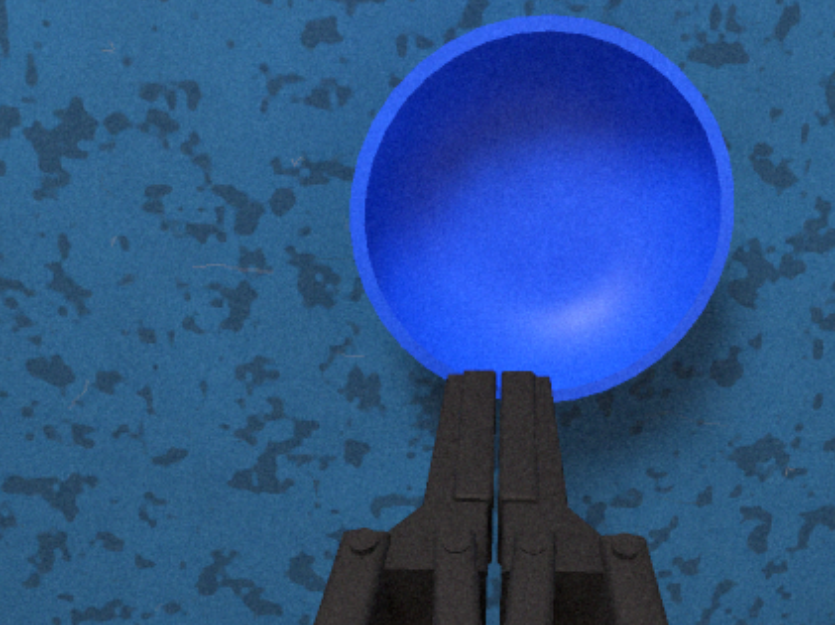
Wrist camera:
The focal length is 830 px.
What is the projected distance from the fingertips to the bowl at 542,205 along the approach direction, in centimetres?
~4.1 cm
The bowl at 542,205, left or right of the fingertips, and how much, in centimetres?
1.0 cm to the right
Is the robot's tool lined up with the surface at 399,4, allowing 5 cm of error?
no
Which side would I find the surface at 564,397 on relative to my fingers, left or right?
right
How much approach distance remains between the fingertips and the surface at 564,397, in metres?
~0.010 m
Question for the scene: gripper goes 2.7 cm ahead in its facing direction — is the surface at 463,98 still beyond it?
yes
